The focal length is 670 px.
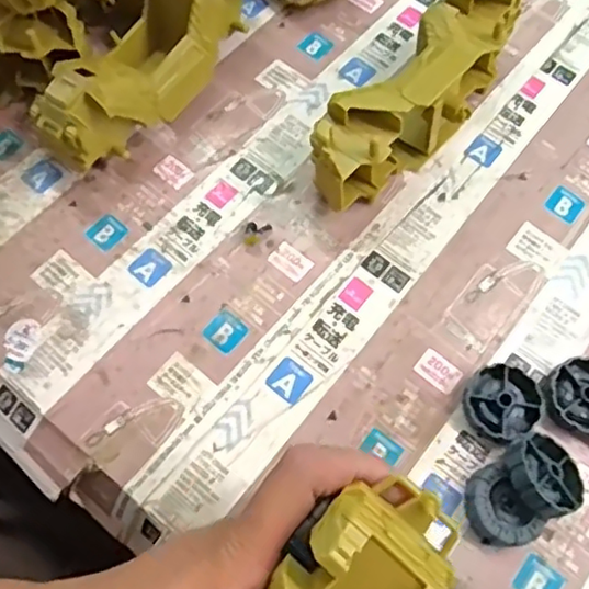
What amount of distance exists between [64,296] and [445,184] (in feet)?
0.769

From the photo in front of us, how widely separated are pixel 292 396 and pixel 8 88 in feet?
0.917

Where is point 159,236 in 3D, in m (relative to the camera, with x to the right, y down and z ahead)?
(-0.080, -0.034, 0.395)

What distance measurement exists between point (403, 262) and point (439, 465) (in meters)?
0.115

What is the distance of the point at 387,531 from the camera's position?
0.247m

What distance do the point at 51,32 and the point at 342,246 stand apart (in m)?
0.219

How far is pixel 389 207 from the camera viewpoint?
402 millimetres

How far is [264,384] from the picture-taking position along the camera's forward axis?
14.08 inches

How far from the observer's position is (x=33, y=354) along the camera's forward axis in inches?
14.42

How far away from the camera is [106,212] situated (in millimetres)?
403

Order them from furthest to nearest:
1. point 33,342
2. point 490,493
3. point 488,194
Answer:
point 488,194
point 33,342
point 490,493

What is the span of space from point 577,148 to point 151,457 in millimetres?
315

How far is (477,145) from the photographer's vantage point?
16.47 inches

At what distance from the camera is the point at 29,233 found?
397 millimetres

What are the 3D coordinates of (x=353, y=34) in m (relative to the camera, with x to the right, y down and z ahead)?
(0.041, -0.180, 0.460)

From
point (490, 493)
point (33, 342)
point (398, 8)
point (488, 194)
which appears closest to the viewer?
point (490, 493)

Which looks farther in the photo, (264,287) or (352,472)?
(264,287)

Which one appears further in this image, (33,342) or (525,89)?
(525,89)

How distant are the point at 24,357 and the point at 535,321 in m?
0.283

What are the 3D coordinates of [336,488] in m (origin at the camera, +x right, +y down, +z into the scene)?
(0.016, 0.074, 0.259)

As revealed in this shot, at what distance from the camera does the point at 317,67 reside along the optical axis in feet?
1.467

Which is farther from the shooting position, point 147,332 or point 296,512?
point 147,332

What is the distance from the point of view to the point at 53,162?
0.416 metres
